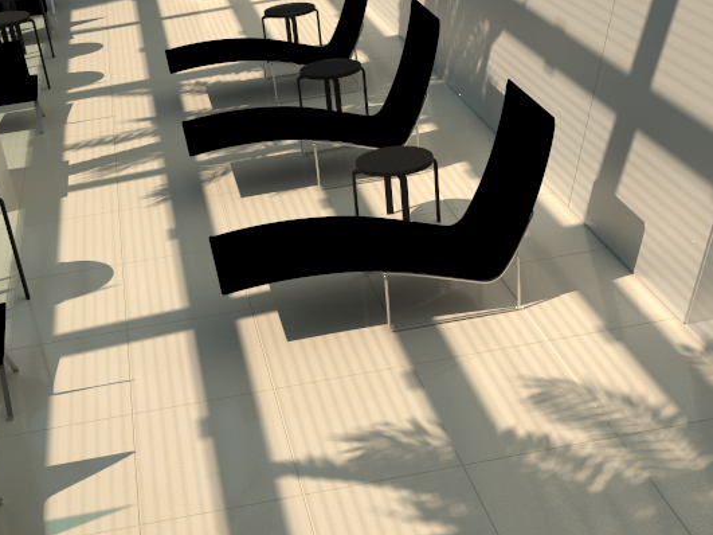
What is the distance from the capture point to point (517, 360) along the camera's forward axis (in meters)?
6.80

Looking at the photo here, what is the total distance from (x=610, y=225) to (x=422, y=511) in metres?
3.28

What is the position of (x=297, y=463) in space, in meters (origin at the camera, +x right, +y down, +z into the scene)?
(-0.31, 1.00, 6.01)

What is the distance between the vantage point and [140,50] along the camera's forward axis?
48.2 ft

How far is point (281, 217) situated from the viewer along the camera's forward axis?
926cm

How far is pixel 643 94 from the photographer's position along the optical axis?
7809mm

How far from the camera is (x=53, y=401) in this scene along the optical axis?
6.89 meters

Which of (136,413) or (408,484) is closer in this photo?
(408,484)

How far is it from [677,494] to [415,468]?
129 cm

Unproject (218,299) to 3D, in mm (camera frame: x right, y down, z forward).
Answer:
(-929, 216, 7990)

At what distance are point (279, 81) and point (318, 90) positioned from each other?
2.13 feet

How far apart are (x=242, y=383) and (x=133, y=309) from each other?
1.43m

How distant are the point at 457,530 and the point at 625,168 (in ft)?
11.3

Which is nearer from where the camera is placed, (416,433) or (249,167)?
(416,433)

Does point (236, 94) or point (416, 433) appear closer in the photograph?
point (416, 433)

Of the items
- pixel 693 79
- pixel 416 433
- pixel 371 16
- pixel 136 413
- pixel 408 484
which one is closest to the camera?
pixel 408 484

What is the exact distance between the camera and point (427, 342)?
7125mm

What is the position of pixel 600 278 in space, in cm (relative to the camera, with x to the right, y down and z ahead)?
(157, 8, 770)

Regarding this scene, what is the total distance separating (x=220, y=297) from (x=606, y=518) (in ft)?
11.5

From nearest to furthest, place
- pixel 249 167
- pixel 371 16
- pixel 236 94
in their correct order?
pixel 249 167 < pixel 236 94 < pixel 371 16

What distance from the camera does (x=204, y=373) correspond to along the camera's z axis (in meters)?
7.03

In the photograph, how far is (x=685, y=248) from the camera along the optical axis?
7080 mm

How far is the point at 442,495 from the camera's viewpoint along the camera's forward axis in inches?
221
